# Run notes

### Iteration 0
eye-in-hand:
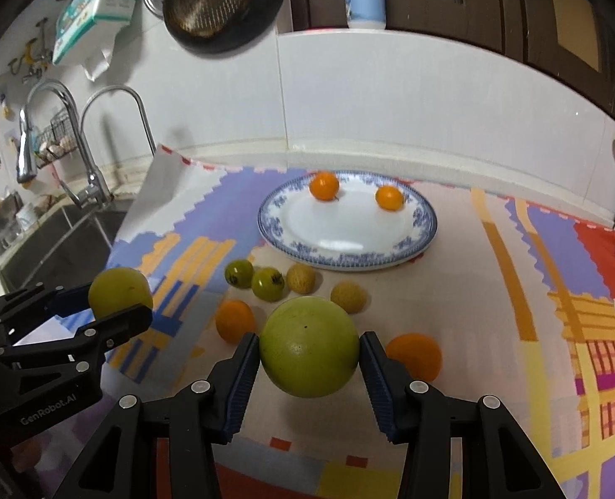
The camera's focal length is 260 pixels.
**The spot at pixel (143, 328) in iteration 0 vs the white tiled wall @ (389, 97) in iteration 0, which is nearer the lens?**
the spot at pixel (143, 328) in iteration 0

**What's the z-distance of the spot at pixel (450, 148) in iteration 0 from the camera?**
approx. 337 millimeters


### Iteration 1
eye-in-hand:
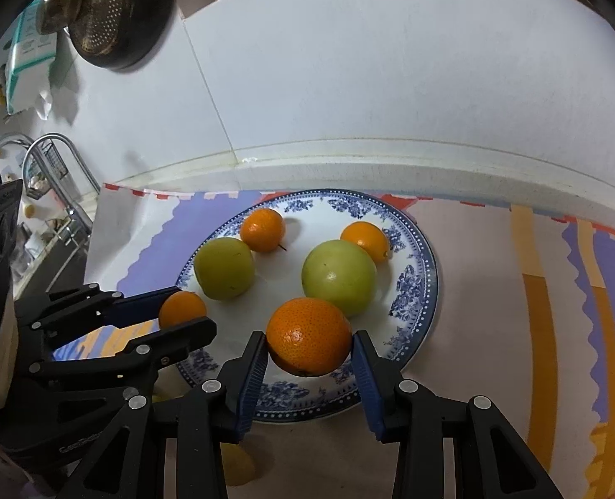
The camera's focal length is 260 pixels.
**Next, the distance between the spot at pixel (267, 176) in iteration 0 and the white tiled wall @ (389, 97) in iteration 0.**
approx. 234 millimeters

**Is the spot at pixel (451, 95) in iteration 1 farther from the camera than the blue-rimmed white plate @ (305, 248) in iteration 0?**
nope

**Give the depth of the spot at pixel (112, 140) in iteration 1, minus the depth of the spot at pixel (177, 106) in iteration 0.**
-63 millimeters

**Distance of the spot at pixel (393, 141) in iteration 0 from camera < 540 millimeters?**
yep

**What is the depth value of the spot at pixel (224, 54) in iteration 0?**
approx. 324 millimeters

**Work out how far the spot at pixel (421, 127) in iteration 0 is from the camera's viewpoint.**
approx. 333 millimeters

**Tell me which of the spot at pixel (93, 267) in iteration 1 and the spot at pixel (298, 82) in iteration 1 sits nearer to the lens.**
the spot at pixel (298, 82) in iteration 1

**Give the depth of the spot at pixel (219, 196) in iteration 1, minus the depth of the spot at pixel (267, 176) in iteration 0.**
-94 millimeters

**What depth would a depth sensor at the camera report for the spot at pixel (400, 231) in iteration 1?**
approx. 199 millimeters

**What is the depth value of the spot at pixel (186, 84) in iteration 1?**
approx. 234 millimeters

